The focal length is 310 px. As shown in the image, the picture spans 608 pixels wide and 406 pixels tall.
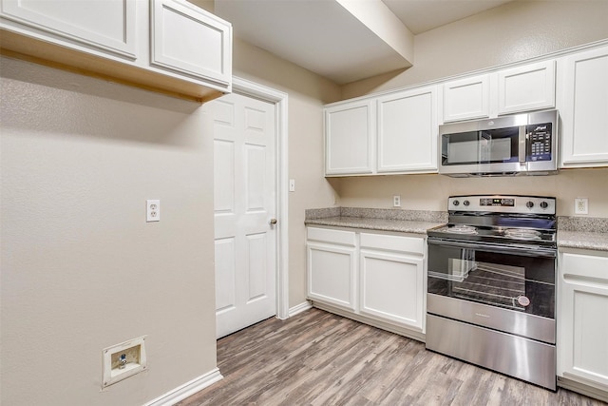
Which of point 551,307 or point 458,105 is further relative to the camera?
point 458,105

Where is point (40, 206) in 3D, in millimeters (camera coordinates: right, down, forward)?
(-1107, 16, 1303)

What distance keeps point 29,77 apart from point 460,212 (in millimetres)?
2901

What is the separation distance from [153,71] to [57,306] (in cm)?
111

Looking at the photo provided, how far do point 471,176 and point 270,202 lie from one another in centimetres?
176

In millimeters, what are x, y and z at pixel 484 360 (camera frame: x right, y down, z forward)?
(1191, 1043, 2053)

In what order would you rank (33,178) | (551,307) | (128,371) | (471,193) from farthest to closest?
(471,193)
(551,307)
(128,371)
(33,178)

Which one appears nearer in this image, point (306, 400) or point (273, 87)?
point (306, 400)

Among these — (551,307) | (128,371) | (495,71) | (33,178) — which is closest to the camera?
(33,178)

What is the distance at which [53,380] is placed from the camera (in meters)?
1.35

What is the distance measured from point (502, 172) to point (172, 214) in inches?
86.8

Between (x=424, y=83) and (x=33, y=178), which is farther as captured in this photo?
(x=424, y=83)

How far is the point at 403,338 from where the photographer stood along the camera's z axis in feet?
8.18

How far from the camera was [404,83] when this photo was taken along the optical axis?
3059 millimetres

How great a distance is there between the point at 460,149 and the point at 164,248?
2.18 meters

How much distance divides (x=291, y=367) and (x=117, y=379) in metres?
1.04

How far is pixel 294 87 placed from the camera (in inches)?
117

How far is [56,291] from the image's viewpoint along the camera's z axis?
53.0 inches

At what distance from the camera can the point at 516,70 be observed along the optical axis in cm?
217

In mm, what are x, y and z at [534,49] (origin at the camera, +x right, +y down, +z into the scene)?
(1767, -1173, 2381)

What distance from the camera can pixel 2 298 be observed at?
122cm

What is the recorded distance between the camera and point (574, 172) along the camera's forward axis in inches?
88.0

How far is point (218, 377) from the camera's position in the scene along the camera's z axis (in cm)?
195
